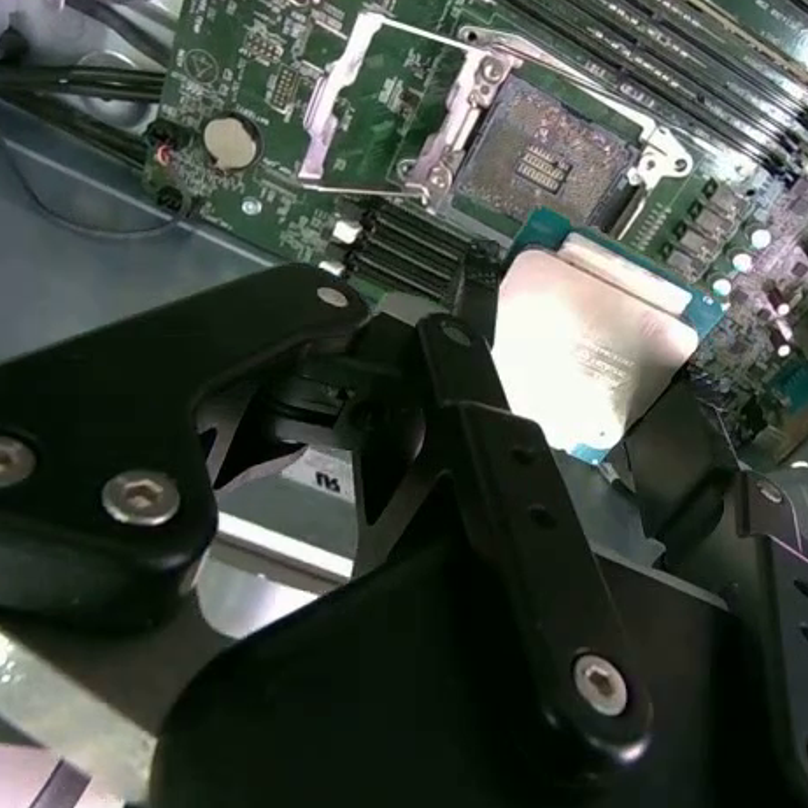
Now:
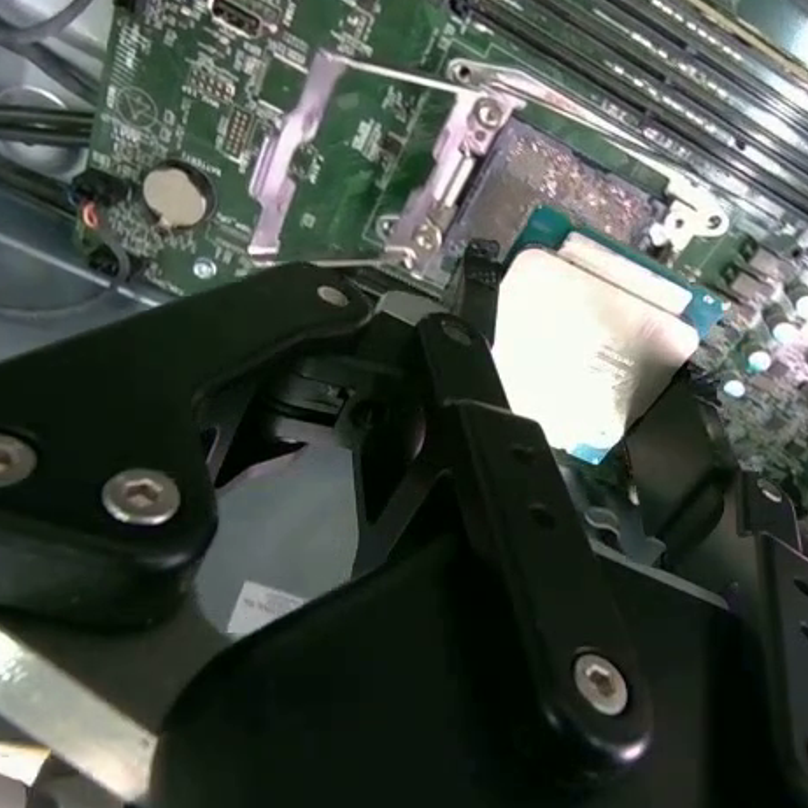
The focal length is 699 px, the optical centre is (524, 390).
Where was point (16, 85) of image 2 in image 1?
[98, 49]
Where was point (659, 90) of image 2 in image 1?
[632, 51]
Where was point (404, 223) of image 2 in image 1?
[420, 165]
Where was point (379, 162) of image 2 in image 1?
[400, 113]
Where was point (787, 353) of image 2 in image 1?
[746, 282]
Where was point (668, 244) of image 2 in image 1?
[642, 184]
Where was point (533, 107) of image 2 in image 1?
[529, 65]
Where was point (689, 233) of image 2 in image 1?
[659, 174]
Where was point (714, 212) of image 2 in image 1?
[680, 156]
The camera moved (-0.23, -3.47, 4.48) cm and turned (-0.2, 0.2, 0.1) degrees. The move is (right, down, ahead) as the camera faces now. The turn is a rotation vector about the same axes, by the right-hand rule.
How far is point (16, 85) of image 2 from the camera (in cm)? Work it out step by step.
In image 1: (98, 49)
Lens distortion: too large to triangulate
Depth by eye ≈ 22.7 cm
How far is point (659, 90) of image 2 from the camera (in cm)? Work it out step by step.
In image 1: (632, 51)
Lens distortion: small
Without the rotation = (632, 51) rotated by (0.2, -0.2, -0.1) degrees = (629, 48)
Shift in y = 48 − 90 = -42 px
Pixels from centre = 48 − 390 = -342 px
Depth = (focal length × move down − pixels from centre × move ahead) / shift = (699 × (-3.47) − (-342) × 4.48) / (-42) = (-2425.53 − (-1532.16)) / (-42) = -893.37 / (-42) = 21.3 cm
